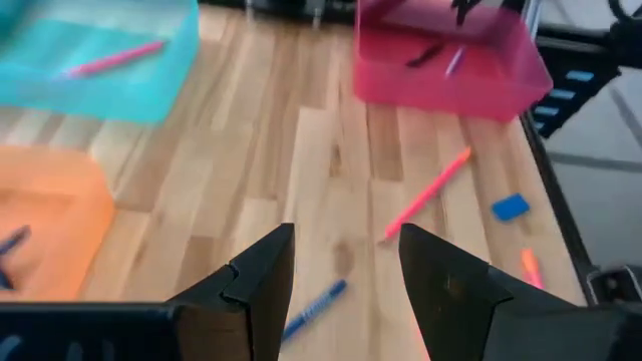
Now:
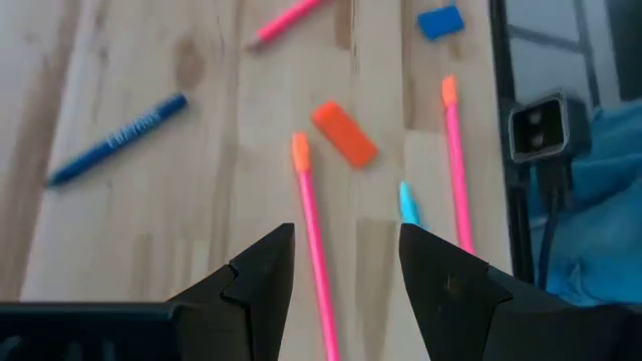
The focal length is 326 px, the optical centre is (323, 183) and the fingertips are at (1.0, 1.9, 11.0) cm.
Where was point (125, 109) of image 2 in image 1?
[309, 292]
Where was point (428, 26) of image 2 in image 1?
[501, 211]
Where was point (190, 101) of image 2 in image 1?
[347, 283]
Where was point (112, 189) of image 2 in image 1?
[306, 349]
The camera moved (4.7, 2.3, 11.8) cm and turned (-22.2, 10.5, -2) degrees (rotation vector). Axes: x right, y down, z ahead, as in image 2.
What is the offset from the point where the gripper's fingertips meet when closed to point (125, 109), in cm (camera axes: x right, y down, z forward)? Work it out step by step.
Same point in image 1: (309, 292)
Lens distortion: small
With the camera's turn undone = (309, 292) rotated by (22.2, -10.5, 2) degrees = (248, 161)
Disparity in x = 248 − 125 = 123 px
Pixels from centre = 248 − 323 = -75 px
Depth = (focal length × move right − pixels from centre × move ahead) / disparity = (326 × 4.7 − (-75) × 11.8) / 123 = (1532.2 − (-885)) / 123 = 2417.2 / 123 = 19.7 cm
Right of the camera = (x − centre x) × depth / focal length = (125 − 323) × 19.7 / 326 = -12.0 cm
Down from the camera = (y − centre y) × depth / focal length = (109 − 183) × 19.7 / 326 = -4.5 cm
Offset = (right, down, depth) − fingertips = (-12.0, -4.5, 19.7) − (1.0, 1.9, 11.0) = (-13.0, -6.4, 8.7) cm
Between the fingers? no
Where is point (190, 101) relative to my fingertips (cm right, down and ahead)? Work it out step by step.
Same point in image 1: (347, 283)
Lens distortion: small
With the camera's turn undone = (347, 283) rotated by (22.2, -10.5, 2) degrees = (285, 153)
Disparity in x = 285 − 190 = 95 px
Pixels from centre = 285 − 323 = -38 px
Depth = (focal length × move right − pixels from centre × move ahead) / disparity = (326 × 4.7 − (-38) × 11.8) / 95 = (1532.2 − (-448.4)) / 95 = 1980.6 / 95 = 20.8 cm
Right of the camera = (x − centre x) × depth / focal length = (190 − 323) × 20.8 / 326 = -8.5 cm
Down from the camera = (y − centre y) × depth / focal length = (101 − 183) × 20.8 / 326 = -5.2 cm
Offset = (right, down, depth) − fingertips = (-8.5, -5.2, 20.8) − (1.0, 1.9, 11.0) = (-9.5, -7.1, 9.8) cm
Between the fingers? no
